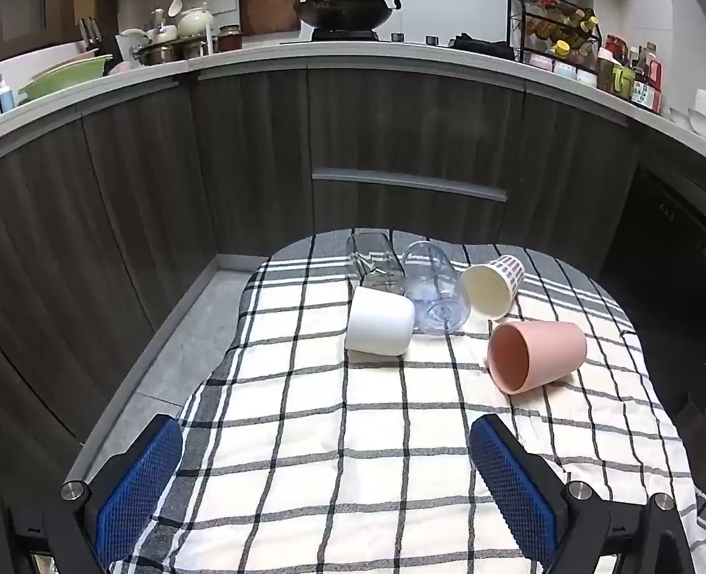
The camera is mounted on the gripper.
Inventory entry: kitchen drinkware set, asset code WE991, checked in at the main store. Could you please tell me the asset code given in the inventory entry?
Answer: The asset code is WE991.
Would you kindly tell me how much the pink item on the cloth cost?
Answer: I can't tell from the photo.
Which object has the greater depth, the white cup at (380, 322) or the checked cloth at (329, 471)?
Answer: the white cup
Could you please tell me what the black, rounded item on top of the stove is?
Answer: A wok or pan
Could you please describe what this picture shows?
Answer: Several cups lie on a checked cloth in a kitchen with dark wood-grain cabinets, with two blue-padded gripper fingers in the foreground.
